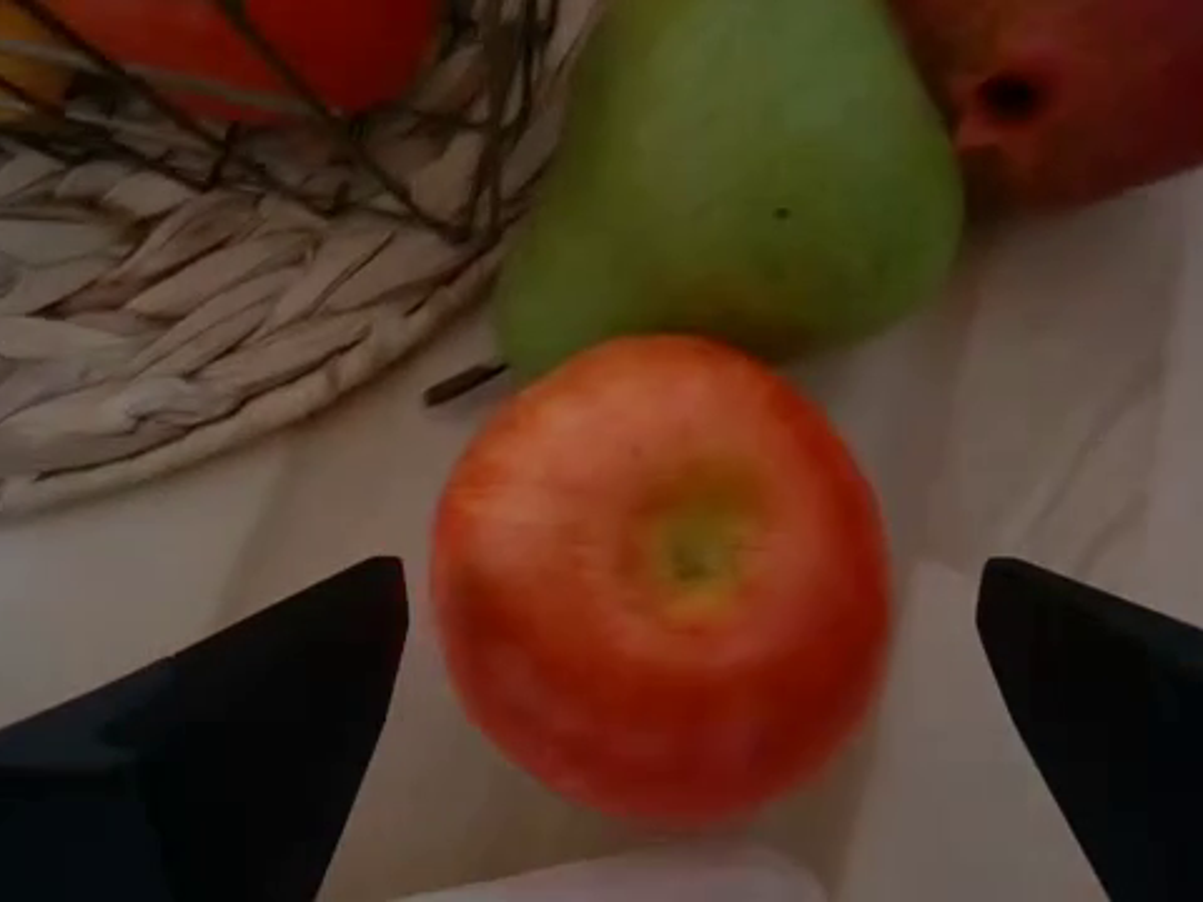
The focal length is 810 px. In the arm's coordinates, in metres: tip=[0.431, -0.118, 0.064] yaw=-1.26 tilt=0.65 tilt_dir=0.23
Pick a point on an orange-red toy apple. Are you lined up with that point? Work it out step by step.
Orange-red toy apple: pixel (665, 575)
Spot straight below the gripper: (706, 599)
Error right in the image ≈ -0.006 m
Error up in the image ≈ 0.003 m
Image right, in the arm's axes = (cos(yaw), sin(yaw)) = (cos(-1.26), sin(-1.26)) = (0.306, -0.952)
Image up, in the arm's axes = (-sin(yaw), cos(yaw)) = (0.952, 0.306)
Move = error right × image right + error up × image up = -0.006 × (0.306, -0.952) + 0.003 × (0.952, 0.306) = (0.001, 0.007) m
Goal = tip + move = (0.431, -0.118) + (0.001, 0.007) = (0.432, -0.111) m
Distance to move = √(0.001² + 0.007²) = 0.007 m
Lined up (within 0.02 m)? 0.007 < 0.02, so yes
